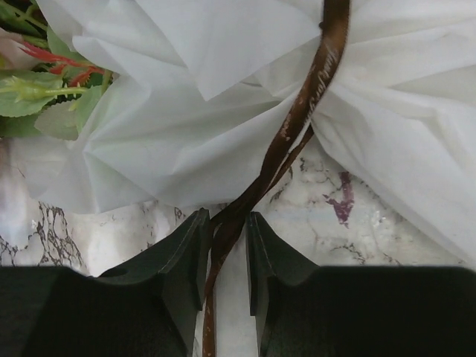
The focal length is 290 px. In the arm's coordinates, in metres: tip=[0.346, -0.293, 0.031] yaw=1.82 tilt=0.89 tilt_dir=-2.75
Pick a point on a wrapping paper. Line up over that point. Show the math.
Wrapping paper: pixel (212, 71)
Going straight down, the gripper lands at: (227, 218)
Offset right in the picture ≈ 0.008 m (as if seen from straight overhead; perspective puts the point's pixel left of the landing spot)
Offset up in the picture ≈ 0.053 m
Picture right, in the arm's axes = (cos(yaw), sin(yaw)) = (cos(1.82), sin(1.82)) = (-0.247, 0.969)
Picture up, in the arm's axes = (-sin(yaw), cos(yaw)) = (-0.969, -0.247)
Move = offset right × picture right + offset up × picture up = 0.008 × (-0.247, 0.969) + 0.053 × (-0.969, -0.247) = (-0.053, -0.005) m
Goal = tip + move = (0.346, -0.293) + (-0.053, -0.005) = (0.293, -0.298) m
Length of the move = √((-0.053)² + (-0.005)²) = 0.053 m
Lined up before moving (within 0.02 m)? 0.053 ≥ 0.02, so no
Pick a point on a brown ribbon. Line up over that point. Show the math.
Brown ribbon: pixel (228, 221)
Going straight down, the gripper lands at: (227, 218)
Offset right in the picture ≈ 0.000 m
Offset up in the picture ≈ -0.002 m
Picture right, in the arm's axes = (cos(yaw), sin(yaw)) = (cos(1.82), sin(1.82)) = (-0.247, 0.969)
Picture up, in the arm's axes = (-sin(yaw), cos(yaw)) = (-0.969, -0.247)
Move = offset right × picture right + offset up × picture up = 0.000 × (-0.247, 0.969) + (-0.002) × (-0.969, -0.247) = (0.002, 0.000) m
Goal = tip + move = (0.346, -0.293) + (0.002, 0.000) = (0.348, -0.293) m
Length of the move = √(0.002² + 0.000²) = 0.002 m
Lined up before moving (within 0.02 m)? 0.002 < 0.02, so yes
